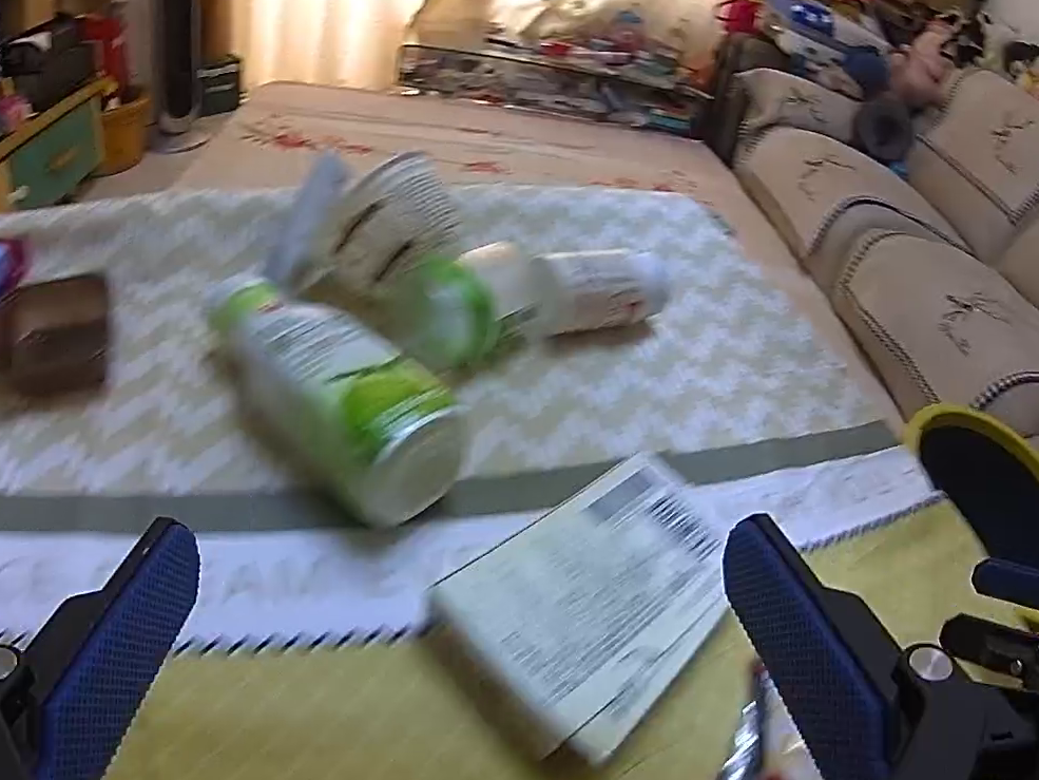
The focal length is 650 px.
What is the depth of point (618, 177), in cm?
195.2
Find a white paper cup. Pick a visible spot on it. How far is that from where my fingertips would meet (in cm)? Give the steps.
Where the fingertips would meet: pixel (452, 518), depth ≈ 13.1 cm
White paper cup: pixel (397, 216), depth ≈ 33.1 cm
Ahead = object depth - fingertip depth = 33.1 - 13.1 = 20.0 cm
Right of the fingertips ≈ -2.9 cm
Down from the fingertips ≈ -10.3 cm
Distance = sqrt(ahead^2 + right^2 + down^2) = sqrt(20.0^2 + (-2.9)^2 + (-10.3)^2) = 22.7 cm
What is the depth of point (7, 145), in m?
1.320
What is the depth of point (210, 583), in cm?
22.7
